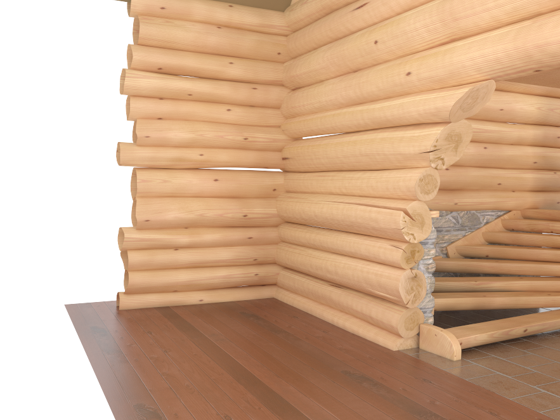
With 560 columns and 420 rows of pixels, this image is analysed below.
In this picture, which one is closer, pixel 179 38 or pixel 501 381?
pixel 501 381

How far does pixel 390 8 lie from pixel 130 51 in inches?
145

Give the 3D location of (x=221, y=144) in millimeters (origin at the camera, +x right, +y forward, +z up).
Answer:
(-863, 8275, 962)

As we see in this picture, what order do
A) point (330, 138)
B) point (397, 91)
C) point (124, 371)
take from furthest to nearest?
point (330, 138)
point (397, 91)
point (124, 371)

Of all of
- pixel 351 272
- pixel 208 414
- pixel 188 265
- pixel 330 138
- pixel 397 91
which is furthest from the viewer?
pixel 188 265

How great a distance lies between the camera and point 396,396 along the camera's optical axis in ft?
15.6

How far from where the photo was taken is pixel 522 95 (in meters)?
8.31

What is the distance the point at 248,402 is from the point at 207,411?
14.2 inches

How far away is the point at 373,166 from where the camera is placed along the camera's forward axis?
6.70 m

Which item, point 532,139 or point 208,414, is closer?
point 208,414

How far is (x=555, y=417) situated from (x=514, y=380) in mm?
813

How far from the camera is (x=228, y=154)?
27.5 feet

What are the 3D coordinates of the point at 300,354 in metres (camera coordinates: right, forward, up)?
(0.22, 5.87, -1.51)

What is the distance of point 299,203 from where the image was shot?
26.1ft

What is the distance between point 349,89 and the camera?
271 inches

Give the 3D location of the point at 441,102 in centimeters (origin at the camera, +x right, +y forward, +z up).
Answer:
(156, 539, 104)

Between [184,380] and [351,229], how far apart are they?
2.83m

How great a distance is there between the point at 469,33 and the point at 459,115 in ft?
2.47

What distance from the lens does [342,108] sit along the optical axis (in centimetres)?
719

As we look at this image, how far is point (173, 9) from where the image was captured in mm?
7803

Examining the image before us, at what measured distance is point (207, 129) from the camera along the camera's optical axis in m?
8.13

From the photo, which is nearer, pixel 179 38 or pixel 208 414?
pixel 208 414

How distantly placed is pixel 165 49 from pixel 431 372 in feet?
17.9
